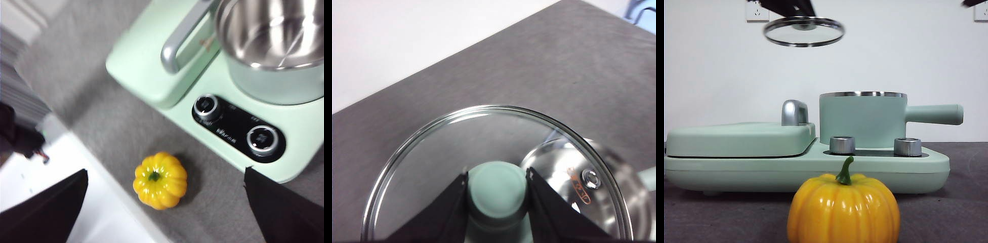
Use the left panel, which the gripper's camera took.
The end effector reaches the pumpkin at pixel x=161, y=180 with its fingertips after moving 0.7 cm left, 12.2 cm down and 16.3 cm forward.
